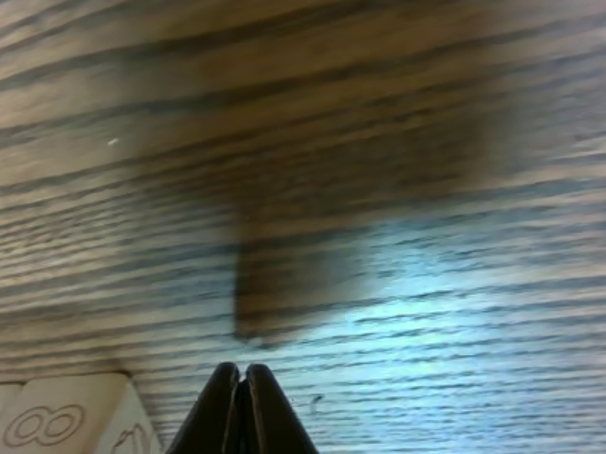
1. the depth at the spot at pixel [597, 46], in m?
0.07 m
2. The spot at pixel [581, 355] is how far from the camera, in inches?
4 in
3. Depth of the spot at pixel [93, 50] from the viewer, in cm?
8 cm
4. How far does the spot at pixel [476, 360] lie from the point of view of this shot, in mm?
102 mm
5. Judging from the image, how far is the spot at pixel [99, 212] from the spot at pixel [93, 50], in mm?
31 mm
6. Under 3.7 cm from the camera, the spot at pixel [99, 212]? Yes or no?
no
